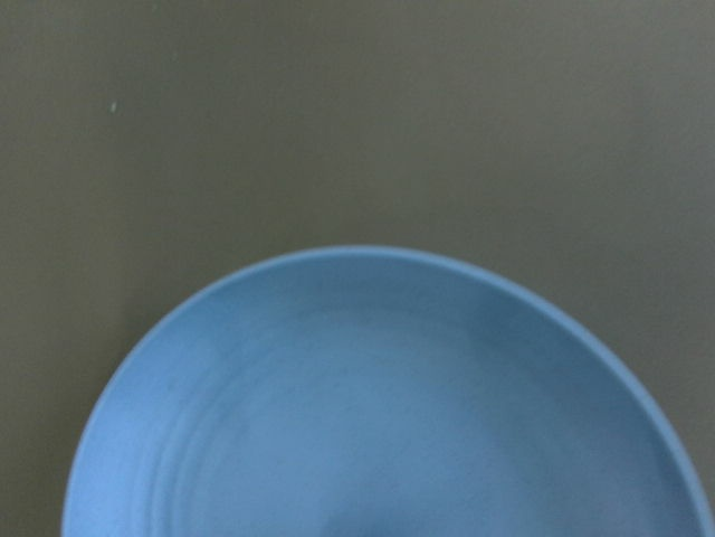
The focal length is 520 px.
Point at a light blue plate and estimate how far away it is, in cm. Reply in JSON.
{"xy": [359, 391], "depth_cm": 19.7}
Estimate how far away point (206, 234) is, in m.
0.214
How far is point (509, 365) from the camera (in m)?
0.182
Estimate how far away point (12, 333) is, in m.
0.234
